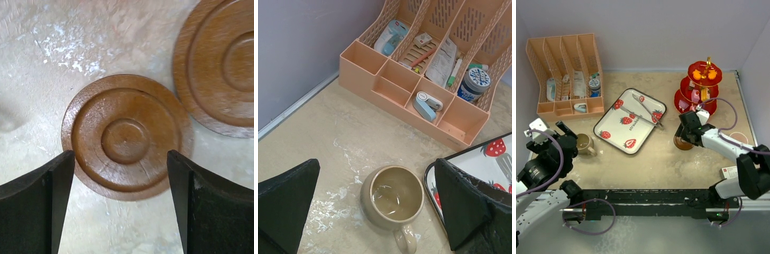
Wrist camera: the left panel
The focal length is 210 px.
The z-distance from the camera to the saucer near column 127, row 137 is 17.9 centimetres.
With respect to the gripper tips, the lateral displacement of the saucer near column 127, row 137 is 0.5 centimetres right.
